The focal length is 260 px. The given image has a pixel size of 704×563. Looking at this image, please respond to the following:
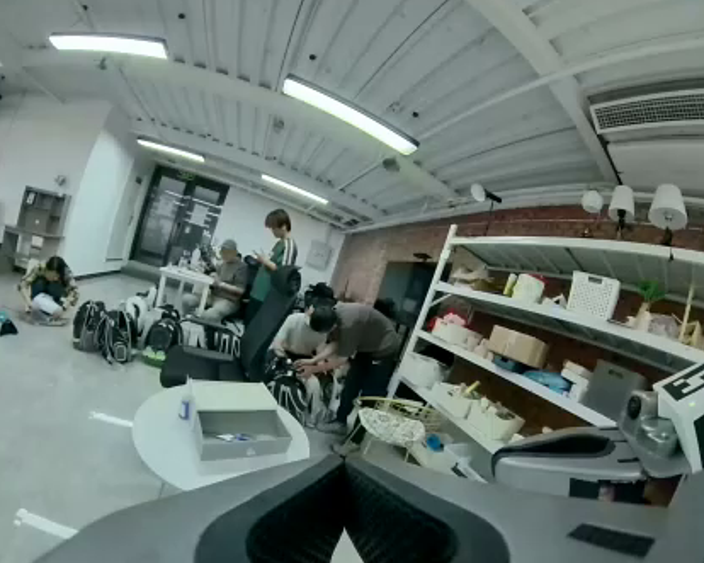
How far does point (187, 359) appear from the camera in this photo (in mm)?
1213

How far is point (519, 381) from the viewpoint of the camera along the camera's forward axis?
47.77 inches

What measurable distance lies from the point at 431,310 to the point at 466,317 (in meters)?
0.409

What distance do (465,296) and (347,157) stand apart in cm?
258.9

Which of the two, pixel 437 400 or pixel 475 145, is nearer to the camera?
pixel 437 400

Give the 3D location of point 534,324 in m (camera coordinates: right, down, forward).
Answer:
(1.458, 0.287, 1.800)

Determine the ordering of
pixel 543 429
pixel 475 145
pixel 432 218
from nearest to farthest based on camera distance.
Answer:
pixel 543 429 → pixel 475 145 → pixel 432 218

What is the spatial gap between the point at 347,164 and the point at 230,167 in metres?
2.364

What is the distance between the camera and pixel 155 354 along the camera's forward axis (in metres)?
1.744

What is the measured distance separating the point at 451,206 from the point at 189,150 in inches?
159.67

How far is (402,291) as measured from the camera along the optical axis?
2.899 meters

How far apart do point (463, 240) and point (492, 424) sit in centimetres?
141.8

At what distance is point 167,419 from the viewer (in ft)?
1.664

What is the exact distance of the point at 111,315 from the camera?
1547 millimetres

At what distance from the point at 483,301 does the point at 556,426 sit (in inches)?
40.69

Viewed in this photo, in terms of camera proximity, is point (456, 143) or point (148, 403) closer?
point (148, 403)

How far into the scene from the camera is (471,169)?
2.716 metres

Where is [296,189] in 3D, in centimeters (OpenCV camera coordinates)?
(-91.2, -157.1, 426.6)

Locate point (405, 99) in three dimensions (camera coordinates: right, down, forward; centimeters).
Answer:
(46.9, -159.4, 205.9)

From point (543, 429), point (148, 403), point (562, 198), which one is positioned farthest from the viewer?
point (562, 198)

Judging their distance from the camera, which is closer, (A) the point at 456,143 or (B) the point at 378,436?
(B) the point at 378,436

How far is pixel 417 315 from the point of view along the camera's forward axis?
2.548 m

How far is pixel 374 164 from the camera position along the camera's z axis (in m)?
3.289
